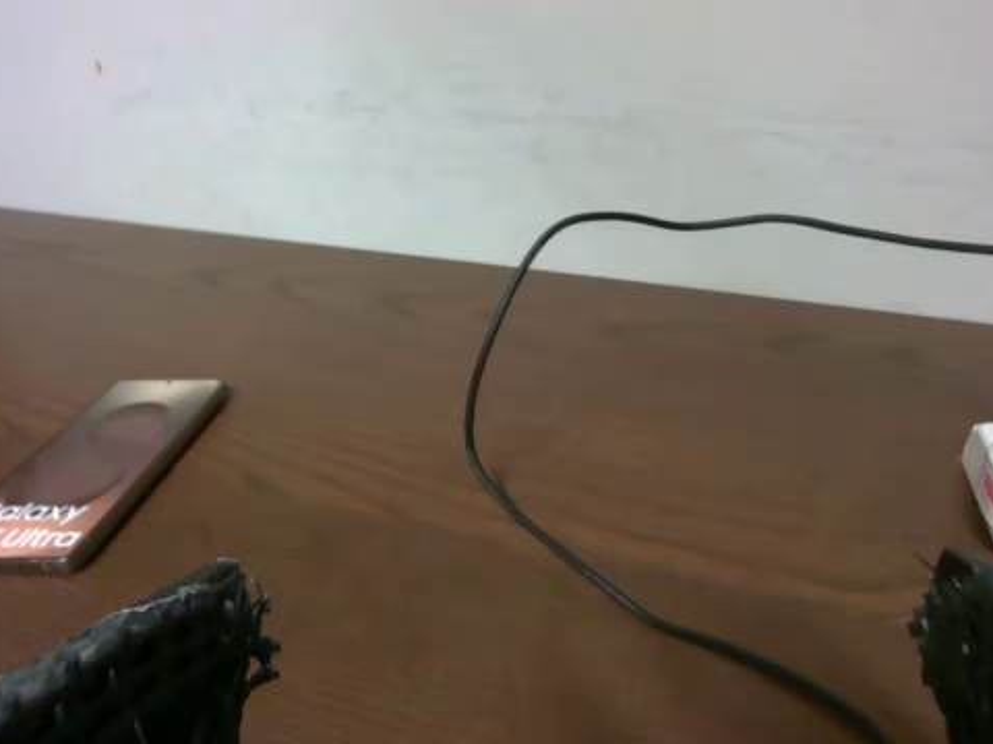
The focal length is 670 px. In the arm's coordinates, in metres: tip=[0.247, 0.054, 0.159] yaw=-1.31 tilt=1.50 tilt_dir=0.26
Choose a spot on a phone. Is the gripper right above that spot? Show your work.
Phone: at (40, 525)
Spot straight below the gripper: below the picture
Offset right in the picture ≈ -0.263 m
Offset up in the picture ≈ 0.180 m
Picture right, in the arm's axes = (cos(yaw), sin(yaw)) = (cos(-1.31), sin(-1.31)) = (0.258, -0.966)
Picture up, in the arm's axes = (-sin(yaw), cos(yaw)) = (0.966, 0.258)
Move = offset right * picture right + offset up * picture up = -0.263 * (0.258, -0.966) + 0.180 * (0.966, 0.258) = (0.106, 0.300) m
Goal = tip + move = (0.247, 0.054) + (0.106, 0.300) = (0.353, 0.354) m
Length of the move = sqrt(0.106^2 + 0.300^2) = 0.318 m
Lined up (within 0.02 m)? 0.318 >= 0.02, so no
